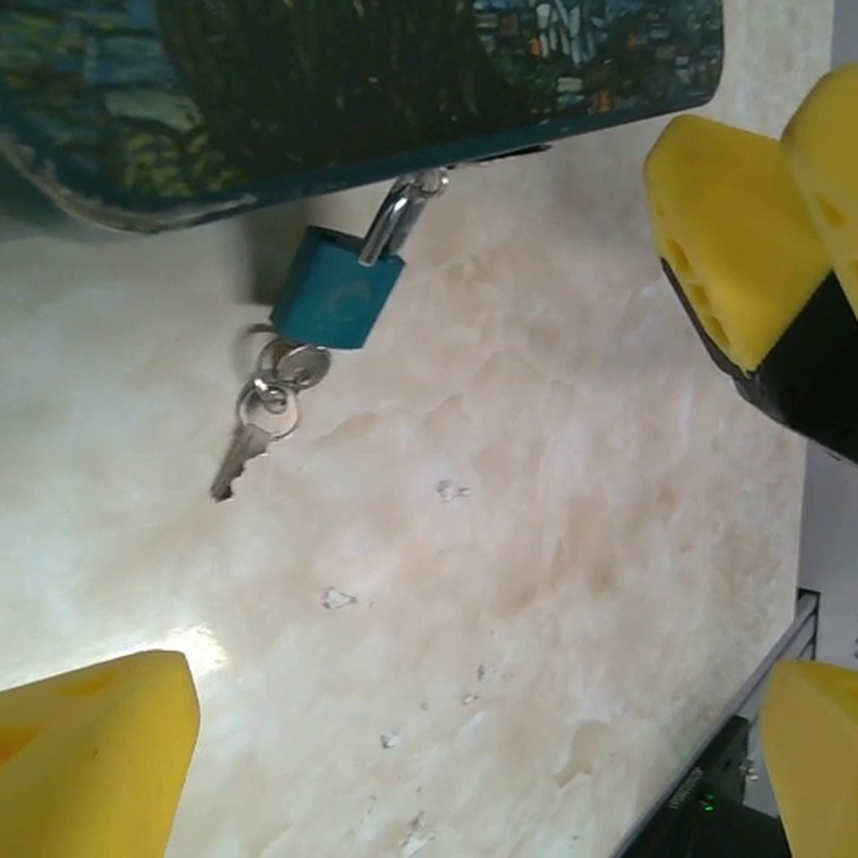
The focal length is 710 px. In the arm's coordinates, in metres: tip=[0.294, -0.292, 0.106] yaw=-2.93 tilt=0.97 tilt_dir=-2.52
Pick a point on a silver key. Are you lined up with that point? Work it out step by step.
Silver key: at (265, 410)
Spot straight below the gripper: (138, 564)
Gap right in the picture ≈ 0.032 m
Gap up in the picture ≈ 0.031 m
Picture right, in the arm's axes = (cos(yaw), sin(yaw)) = (cos(-2.93), sin(-2.93)) = (-0.978, -0.210)
Picture up, in the arm's axes = (-sin(yaw), cos(yaw)) = (0.210, -0.978)
Move = gap right × picture right + gap up × picture up = 0.032 × (-0.978, -0.210) + 0.031 × (0.210, -0.978) = (-0.025, -0.037) m
Target = tip + move = (0.294, -0.292) + (-0.025, -0.037) = (0.269, -0.329) m
Length of the move = √((-0.025)² + (-0.037)²) = 0.045 m
Lined up (within 0.02 m)? 0.045 ≥ 0.02, so no
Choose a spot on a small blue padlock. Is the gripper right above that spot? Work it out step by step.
Small blue padlock: at (340, 281)
Spot straight below the gripper: (138, 564)
Gap right in the picture ≈ 0.036 m
Gap up in the picture ≈ 0.061 m
Picture right, in the arm's axes = (cos(yaw), sin(yaw)) = (cos(-2.93), sin(-2.93)) = (-0.978, -0.210)
Picture up, in the arm's axes = (-sin(yaw), cos(yaw)) = (0.210, -0.978)
Move = gap right × picture right + gap up × picture up = 0.036 × (-0.978, -0.210) + 0.061 × (0.210, -0.978) = (-0.022, -0.067) m
Target = tip + move = (0.294, -0.292) + (-0.022, -0.067) = (0.272, -0.359) m
Length of the move = √((-0.022)² + (-0.067)²) = 0.071 m
Lined up (within 0.02 m)? 0.071 ≥ 0.02, so no
